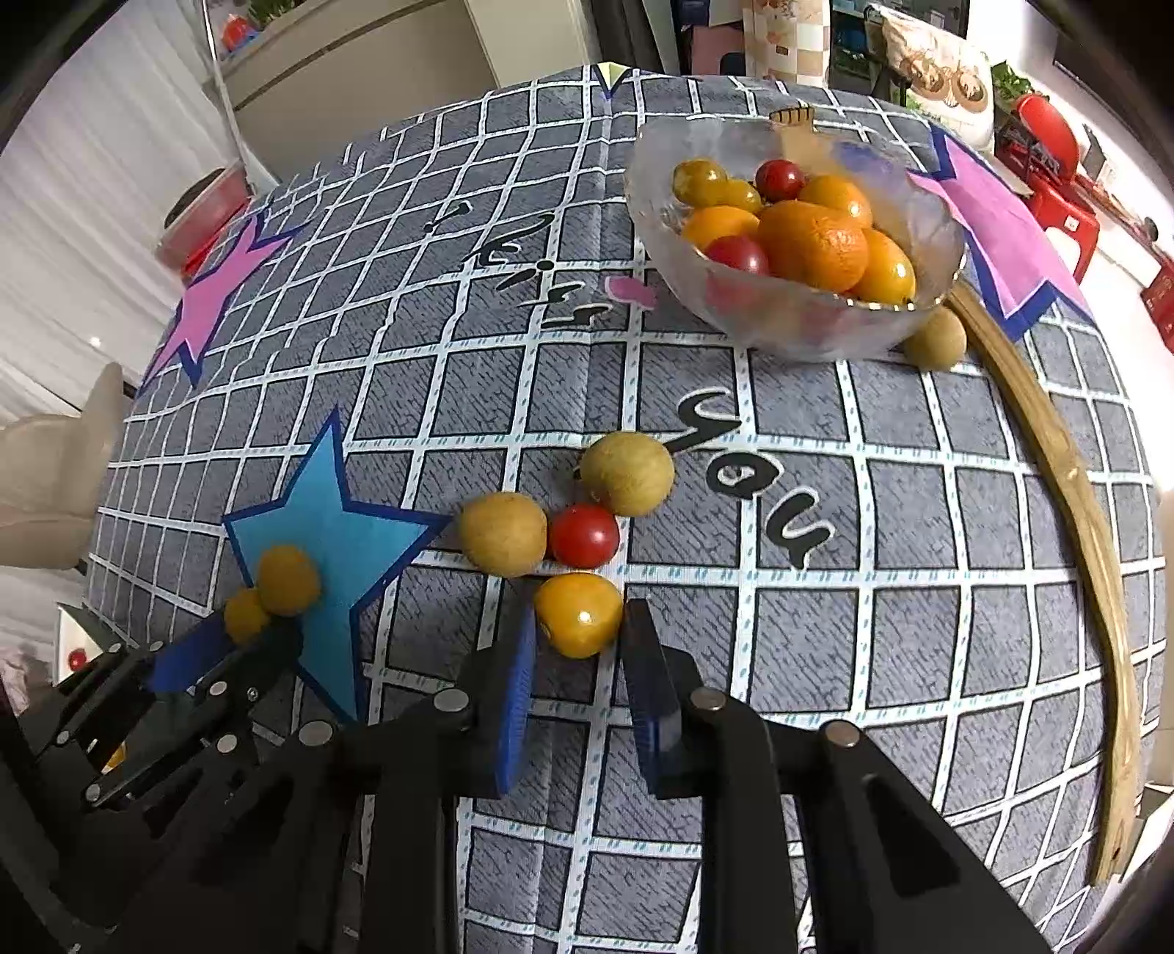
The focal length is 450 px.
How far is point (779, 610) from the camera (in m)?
0.119
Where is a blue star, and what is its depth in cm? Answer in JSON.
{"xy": [360, 544], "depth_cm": 15.5}
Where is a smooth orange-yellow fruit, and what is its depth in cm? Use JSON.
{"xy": [817, 246], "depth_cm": 10.2}
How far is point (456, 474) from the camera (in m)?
0.155
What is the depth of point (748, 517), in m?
0.130
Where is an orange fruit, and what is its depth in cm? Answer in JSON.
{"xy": [841, 194], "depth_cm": 12.3}
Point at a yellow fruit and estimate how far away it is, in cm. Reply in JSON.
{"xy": [580, 607], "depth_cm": 11.3}
